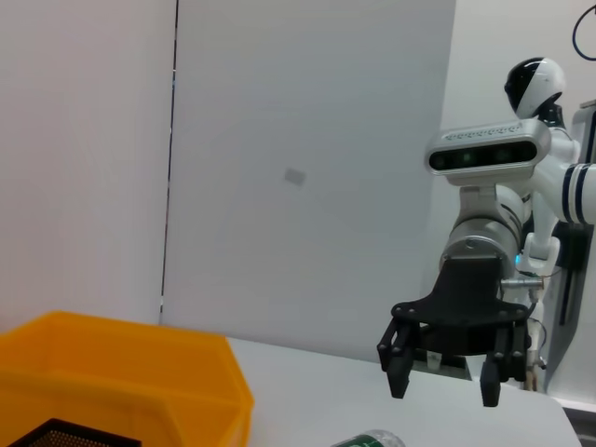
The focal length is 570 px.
[request] Of the spot at 96,404 and the spot at 378,37, which sits deeper in the scene?
[reply] the spot at 378,37
[request] Tell me the distance from the camera to the spot at 173,182. Answer in inches.
[reply] That's 33.7 in.
[request] Is the spot at 22,309 or is the spot at 378,383 the farther one from the camera?
[reply] The spot at 378,383, by depth.
[request] Judging from the image, how far is the spot at 351,107 from the spot at 378,383, in inches?
[reply] Estimated: 14.8 in.
[request] Is the spot at 351,107 more distant from the camera than 14 in? (yes/no)
[reply] yes
[request] Along the viewing direction, how far away is the spot at 506,410, in inches?
[reply] Looks like 27.7 in.
